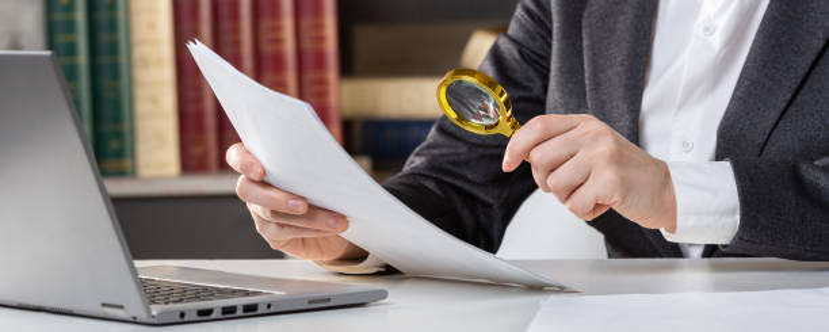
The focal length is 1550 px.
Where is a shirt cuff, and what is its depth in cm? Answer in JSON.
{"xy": [705, 202], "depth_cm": 133.4}
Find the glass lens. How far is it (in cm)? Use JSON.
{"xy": [472, 103], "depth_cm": 128.1}
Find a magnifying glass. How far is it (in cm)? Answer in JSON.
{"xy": [476, 103], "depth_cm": 128.0}
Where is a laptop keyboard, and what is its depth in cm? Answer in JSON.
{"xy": [188, 292], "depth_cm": 120.8}
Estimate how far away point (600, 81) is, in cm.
164.7
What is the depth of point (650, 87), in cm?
165.7
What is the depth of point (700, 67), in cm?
159.1
